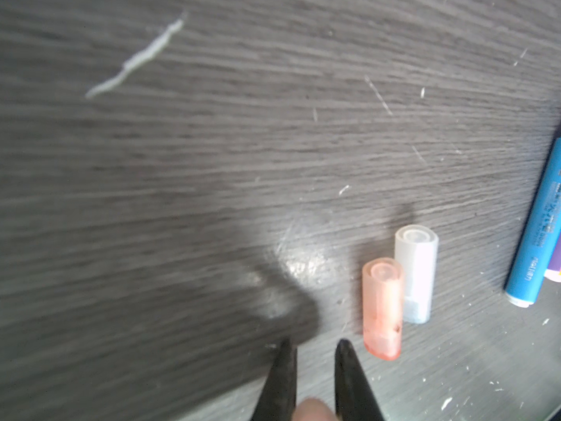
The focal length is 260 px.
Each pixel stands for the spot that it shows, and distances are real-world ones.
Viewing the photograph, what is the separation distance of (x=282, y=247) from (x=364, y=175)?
36 millimetres

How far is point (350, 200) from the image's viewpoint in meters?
0.09

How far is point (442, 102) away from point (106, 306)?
0.390 feet

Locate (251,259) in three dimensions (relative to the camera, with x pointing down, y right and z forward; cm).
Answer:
(1.4, -0.8, 8.0)

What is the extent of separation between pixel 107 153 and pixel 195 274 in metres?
0.03

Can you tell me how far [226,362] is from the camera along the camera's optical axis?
8.9 cm

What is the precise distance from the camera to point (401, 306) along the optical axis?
96 millimetres

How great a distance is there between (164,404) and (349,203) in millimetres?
81

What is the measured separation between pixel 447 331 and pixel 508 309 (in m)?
0.07

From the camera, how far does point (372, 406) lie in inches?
2.39

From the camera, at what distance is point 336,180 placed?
8.3 centimetres

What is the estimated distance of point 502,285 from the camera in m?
0.15

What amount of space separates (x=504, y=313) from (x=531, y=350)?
0.340ft

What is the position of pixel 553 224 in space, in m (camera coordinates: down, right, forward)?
(0.008, 0.156, 0.130)

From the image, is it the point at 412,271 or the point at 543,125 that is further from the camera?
the point at 543,125

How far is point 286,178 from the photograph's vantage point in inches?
3.02

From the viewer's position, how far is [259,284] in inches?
3.31

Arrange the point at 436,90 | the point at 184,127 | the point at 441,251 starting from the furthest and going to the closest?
the point at 441,251, the point at 436,90, the point at 184,127

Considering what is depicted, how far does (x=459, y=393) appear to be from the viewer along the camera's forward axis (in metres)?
0.17

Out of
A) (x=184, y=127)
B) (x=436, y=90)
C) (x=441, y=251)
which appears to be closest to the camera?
(x=184, y=127)

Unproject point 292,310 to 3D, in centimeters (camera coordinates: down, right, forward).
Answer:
(3.3, 0.5, 9.3)

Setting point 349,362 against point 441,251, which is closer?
point 349,362

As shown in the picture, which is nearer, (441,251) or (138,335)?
(138,335)
